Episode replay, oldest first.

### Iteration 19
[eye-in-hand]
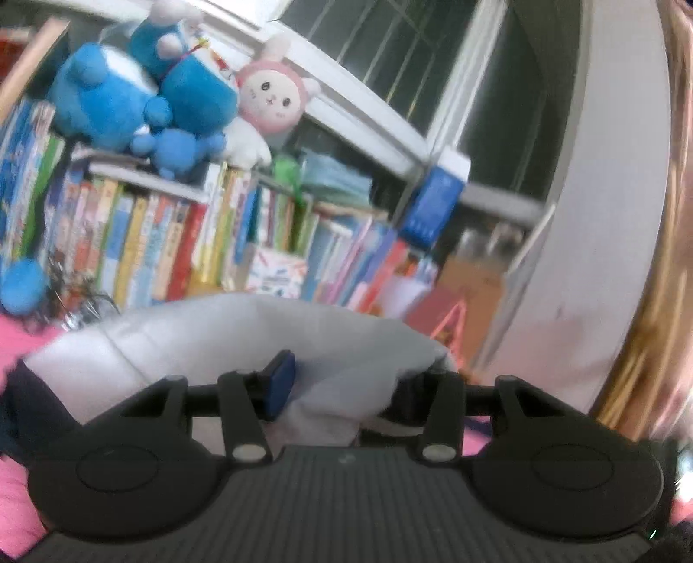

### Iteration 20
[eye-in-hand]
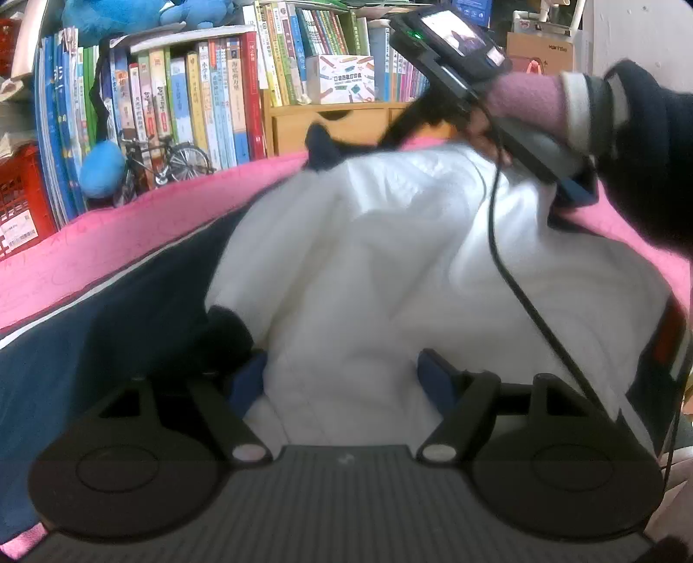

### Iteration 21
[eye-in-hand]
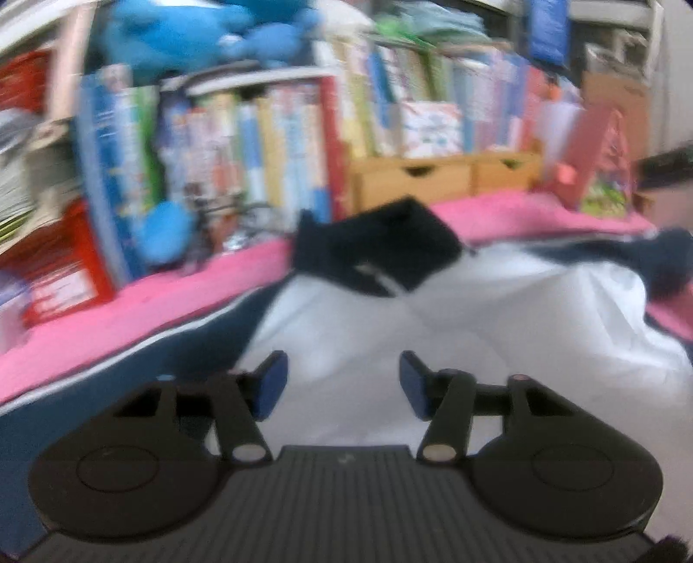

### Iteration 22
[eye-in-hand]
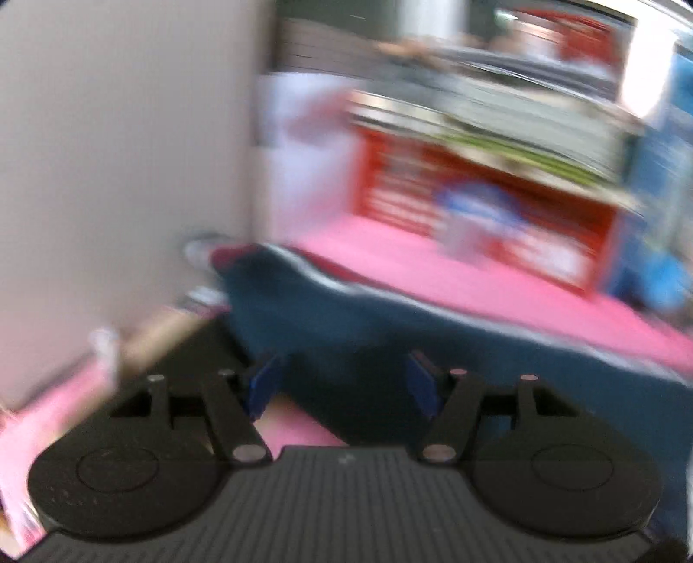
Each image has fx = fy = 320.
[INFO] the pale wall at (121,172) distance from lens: 17.5 centimeters
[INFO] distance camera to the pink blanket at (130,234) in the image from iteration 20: 30.4 centimeters
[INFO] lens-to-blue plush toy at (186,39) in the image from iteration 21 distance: 27.9 centimeters
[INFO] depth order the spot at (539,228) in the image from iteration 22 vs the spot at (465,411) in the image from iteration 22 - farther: the spot at (539,228) in the image from iteration 22
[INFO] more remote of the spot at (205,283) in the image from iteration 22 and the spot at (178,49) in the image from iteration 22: the spot at (205,283) in the image from iteration 22
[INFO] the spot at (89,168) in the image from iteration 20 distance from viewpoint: 30.1 centimeters
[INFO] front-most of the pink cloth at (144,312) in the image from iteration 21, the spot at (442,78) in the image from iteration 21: the pink cloth at (144,312) in the image from iteration 21
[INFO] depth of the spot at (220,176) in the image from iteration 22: 25.7 centimeters
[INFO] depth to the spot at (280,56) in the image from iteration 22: 27.1 centimeters
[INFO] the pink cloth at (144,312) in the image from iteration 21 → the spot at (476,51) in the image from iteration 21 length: 70.7 centimeters
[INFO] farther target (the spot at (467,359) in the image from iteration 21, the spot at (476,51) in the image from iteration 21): the spot at (476,51) in the image from iteration 21
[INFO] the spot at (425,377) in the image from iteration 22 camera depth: 11.2 centimeters
